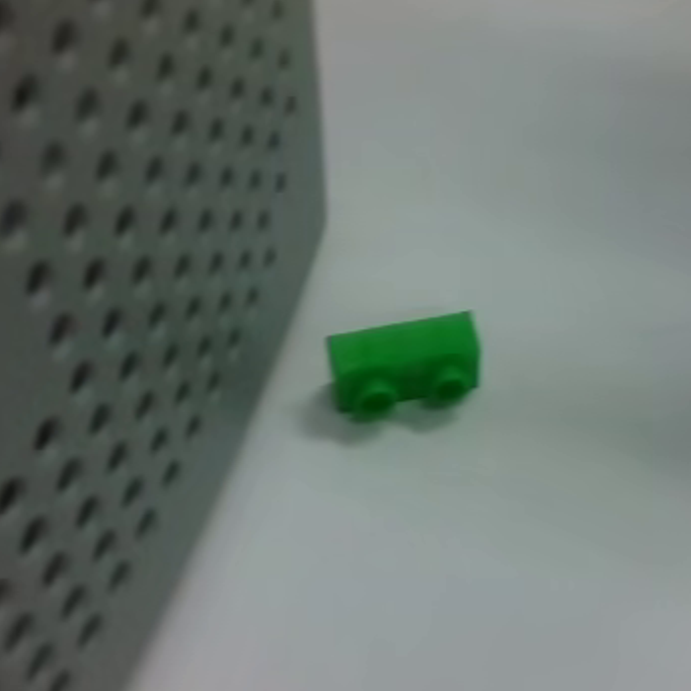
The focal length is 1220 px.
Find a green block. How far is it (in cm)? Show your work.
Location: (404, 364)
Endpoints: (331, 382), (479, 355)
Span in the image = √((479 − 331)² + (382 − 355)²) = 150 px
Physical span ≈ 3.1 cm
Depth = focal length × physical span / span in the image = 1220 × 3.1 / 150 = 25.2 cm
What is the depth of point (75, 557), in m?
0.181
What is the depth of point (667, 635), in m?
0.231
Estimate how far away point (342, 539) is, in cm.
24.6
